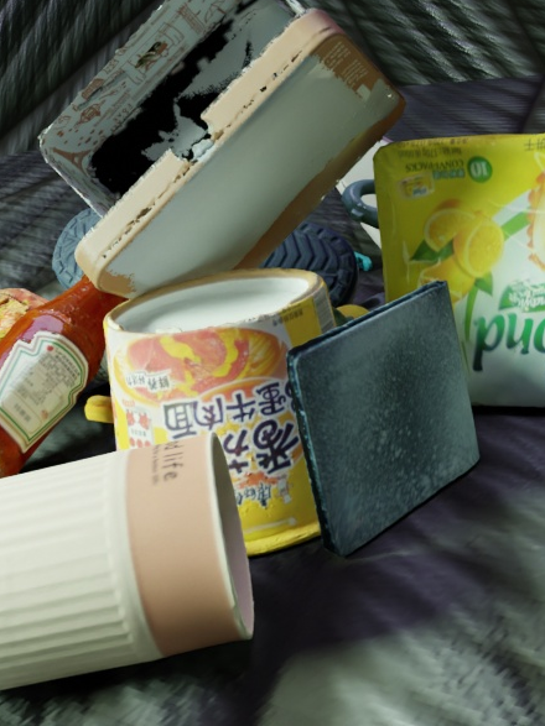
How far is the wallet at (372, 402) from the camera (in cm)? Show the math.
Opposite edges: (443, 283), (335, 553)
True size ~ 13.8 cm
Apparent size = sqrt((443 - 335)**2 + (553 - 283)**2) = 291 px
Focal length ~ 1140 px
Depth = focal length * true size / apparent size = 1140 * 13.8 / 291 = 54.1 cm
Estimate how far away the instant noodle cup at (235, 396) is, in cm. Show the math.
Opposite edges: (253, 270), (253, 556)
True size ~ 14.3 cm
Apparent size = 556 - 270 = 286 px
Depth = focal length * true size / apparent size = 1140 * 14.3 / 286 = 57.0 cm
